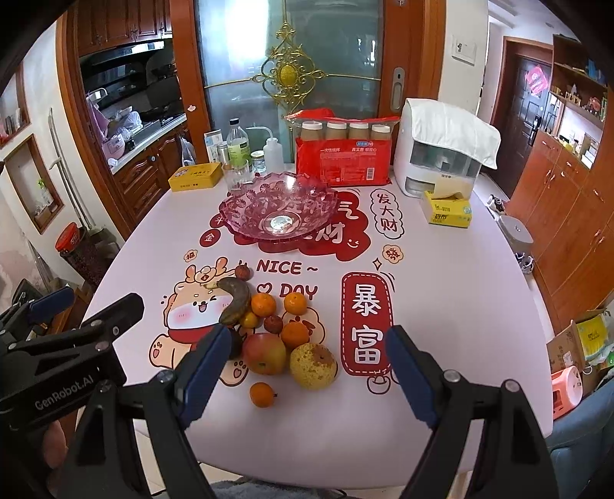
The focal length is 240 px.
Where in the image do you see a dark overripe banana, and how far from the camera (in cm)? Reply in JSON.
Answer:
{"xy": [236, 301], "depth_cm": 37.4}

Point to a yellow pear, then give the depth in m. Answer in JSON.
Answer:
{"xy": [314, 365], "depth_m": 0.299}

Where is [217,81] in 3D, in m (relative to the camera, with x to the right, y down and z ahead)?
(-0.315, -0.636, 0.588)

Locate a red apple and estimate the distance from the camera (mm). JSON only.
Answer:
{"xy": [266, 353], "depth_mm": 314}

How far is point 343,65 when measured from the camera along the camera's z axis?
0.533 metres

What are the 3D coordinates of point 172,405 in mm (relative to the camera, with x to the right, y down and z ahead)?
(-48, 50, 62)

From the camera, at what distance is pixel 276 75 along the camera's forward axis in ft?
1.878

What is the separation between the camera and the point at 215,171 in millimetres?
704

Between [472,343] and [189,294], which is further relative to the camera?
[189,294]

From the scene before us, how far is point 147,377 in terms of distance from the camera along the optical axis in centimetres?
32.3

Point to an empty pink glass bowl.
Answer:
(278, 211)

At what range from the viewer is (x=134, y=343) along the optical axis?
14.37 inches

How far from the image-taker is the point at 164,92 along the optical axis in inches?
56.67

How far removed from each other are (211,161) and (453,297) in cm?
88.2

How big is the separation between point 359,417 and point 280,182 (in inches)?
22.23

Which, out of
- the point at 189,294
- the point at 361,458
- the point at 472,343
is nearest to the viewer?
the point at 361,458

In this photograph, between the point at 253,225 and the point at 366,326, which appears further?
the point at 253,225

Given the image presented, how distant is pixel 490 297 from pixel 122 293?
878 millimetres

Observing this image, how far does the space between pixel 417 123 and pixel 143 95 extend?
8.247ft

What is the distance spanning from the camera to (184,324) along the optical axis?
1.312 feet

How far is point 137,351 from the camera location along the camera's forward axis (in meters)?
0.355
